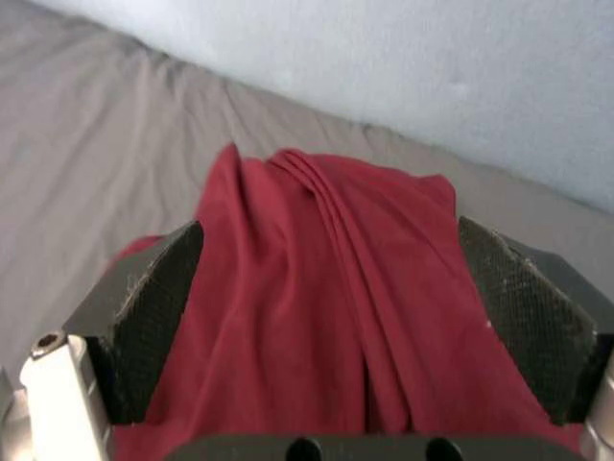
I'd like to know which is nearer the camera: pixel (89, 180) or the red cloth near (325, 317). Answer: red cloth near (325, 317)
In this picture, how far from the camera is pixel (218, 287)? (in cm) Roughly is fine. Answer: 28
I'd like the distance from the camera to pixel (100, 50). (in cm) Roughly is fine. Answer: 63
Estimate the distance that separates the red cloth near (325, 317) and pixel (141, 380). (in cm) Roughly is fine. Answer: 17
